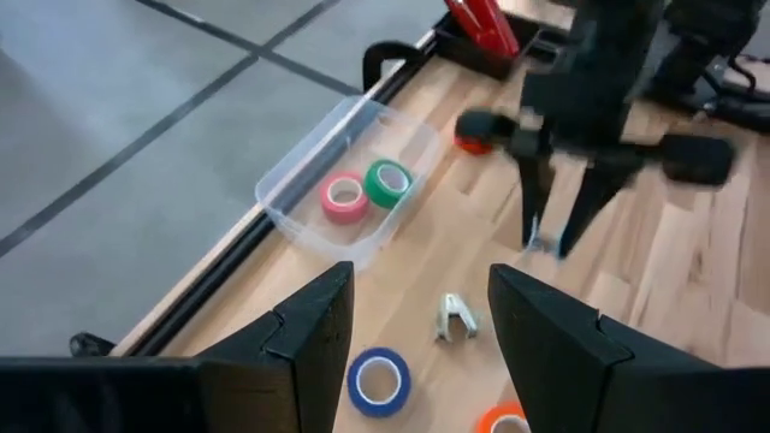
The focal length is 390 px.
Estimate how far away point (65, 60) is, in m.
2.096
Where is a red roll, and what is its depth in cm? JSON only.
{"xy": [343, 197], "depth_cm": 49.7}
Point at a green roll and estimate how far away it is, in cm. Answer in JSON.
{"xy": [389, 178], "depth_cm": 48.4}
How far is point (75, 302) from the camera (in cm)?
133.0
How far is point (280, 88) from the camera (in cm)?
196.2
